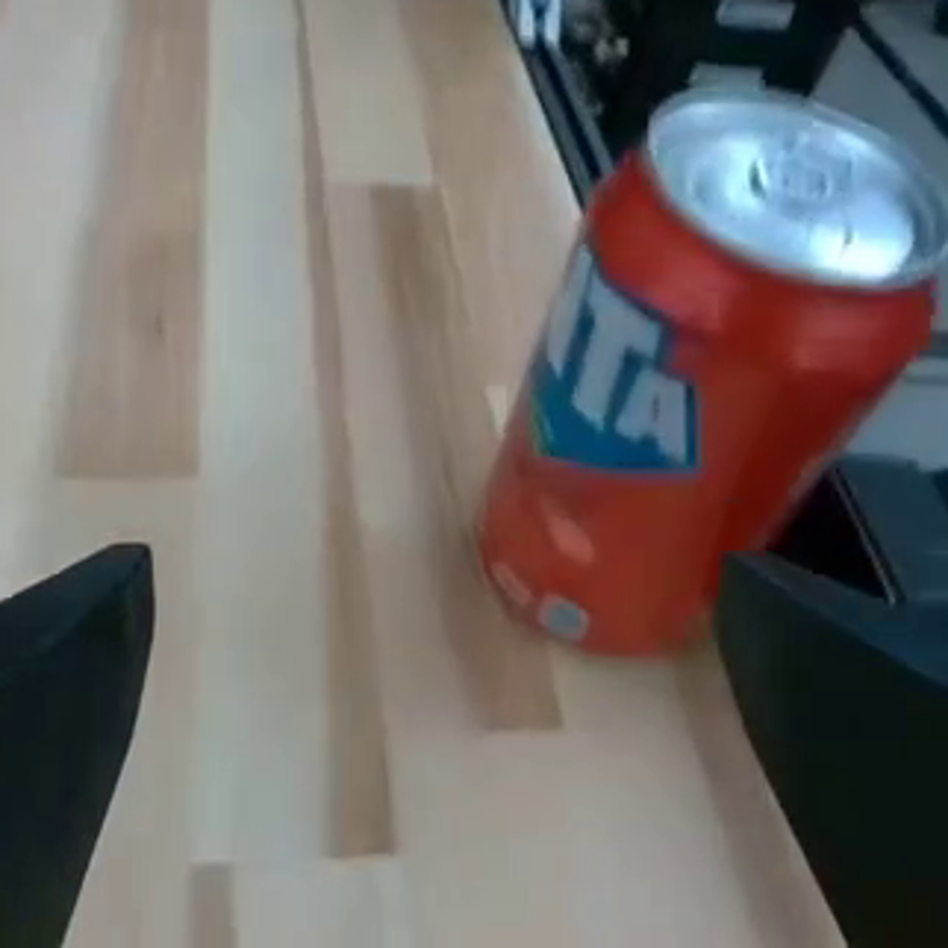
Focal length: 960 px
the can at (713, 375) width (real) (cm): 6
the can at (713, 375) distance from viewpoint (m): 0.17
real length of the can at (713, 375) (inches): 5
